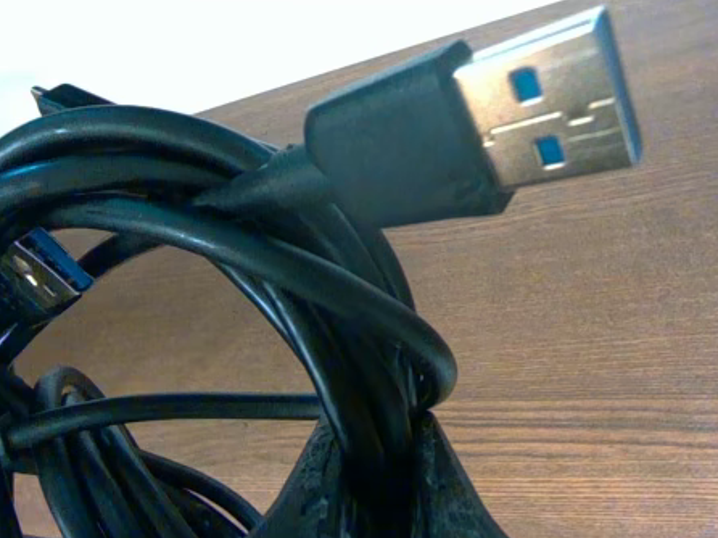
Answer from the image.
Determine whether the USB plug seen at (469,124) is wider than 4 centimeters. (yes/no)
No.
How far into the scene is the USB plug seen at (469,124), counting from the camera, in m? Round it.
About 0.06 meters from the camera.
